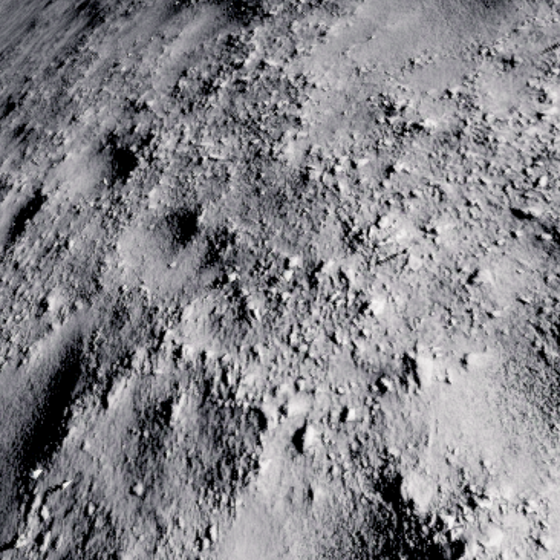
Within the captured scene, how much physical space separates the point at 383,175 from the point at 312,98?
1.06 meters

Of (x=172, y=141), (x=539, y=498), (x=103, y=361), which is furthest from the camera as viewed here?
(x=172, y=141)

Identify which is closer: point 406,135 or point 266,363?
point 266,363

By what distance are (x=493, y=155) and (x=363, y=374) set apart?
52.1 inches

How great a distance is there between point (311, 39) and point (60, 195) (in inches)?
98.3

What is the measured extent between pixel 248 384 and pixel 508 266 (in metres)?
1.23

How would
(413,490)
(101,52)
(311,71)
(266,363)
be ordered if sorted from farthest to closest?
(101,52)
(311,71)
(266,363)
(413,490)

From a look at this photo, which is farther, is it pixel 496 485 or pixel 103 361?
pixel 103 361

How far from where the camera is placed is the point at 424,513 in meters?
1.65

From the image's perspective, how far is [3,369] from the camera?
9.85 ft

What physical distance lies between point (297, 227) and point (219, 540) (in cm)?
158

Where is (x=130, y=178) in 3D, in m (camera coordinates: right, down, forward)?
(-1.20, -0.81, 3.87)

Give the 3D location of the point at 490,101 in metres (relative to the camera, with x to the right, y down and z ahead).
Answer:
(1.13, -0.96, 2.73)

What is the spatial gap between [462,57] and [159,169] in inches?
87.1

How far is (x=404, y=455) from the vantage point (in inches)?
70.3

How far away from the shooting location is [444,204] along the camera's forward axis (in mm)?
2436

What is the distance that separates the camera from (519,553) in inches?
59.1

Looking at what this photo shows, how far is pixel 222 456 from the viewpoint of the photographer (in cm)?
204

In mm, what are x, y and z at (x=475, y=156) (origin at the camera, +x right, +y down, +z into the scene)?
(981, -622, 2543)

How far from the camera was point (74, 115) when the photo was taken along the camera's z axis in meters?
5.35

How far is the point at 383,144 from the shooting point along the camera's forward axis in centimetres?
285

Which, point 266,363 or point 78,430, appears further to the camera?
point 78,430

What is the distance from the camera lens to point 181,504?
1983 millimetres
